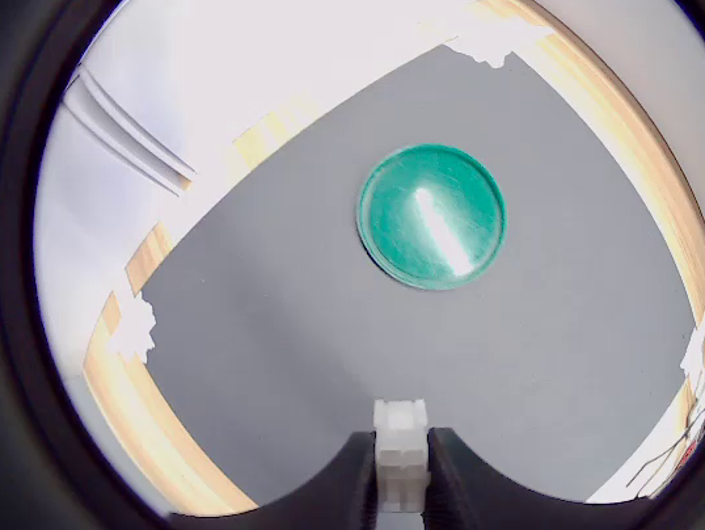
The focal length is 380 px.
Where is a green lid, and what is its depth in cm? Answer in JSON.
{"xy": [430, 210], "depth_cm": 21.8}
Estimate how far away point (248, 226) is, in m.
0.217
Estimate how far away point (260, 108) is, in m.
0.223
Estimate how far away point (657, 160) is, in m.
0.237
